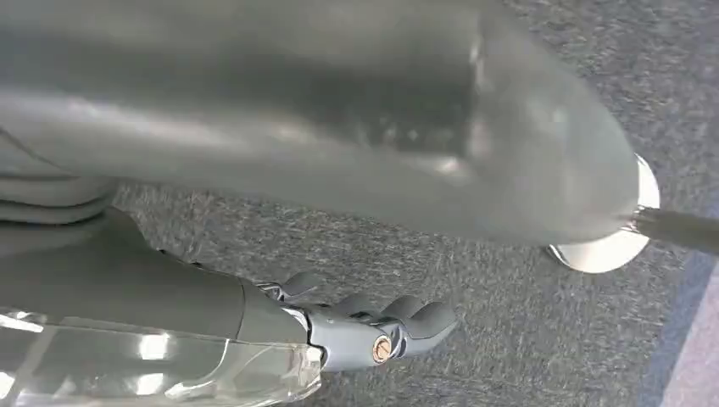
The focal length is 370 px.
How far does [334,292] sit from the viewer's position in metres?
0.76

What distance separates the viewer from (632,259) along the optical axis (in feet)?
2.94

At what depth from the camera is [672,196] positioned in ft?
3.13

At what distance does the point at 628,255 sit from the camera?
866mm

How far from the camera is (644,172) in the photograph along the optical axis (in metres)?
0.93

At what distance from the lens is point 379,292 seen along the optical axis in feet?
2.56

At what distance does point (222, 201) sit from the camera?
695mm
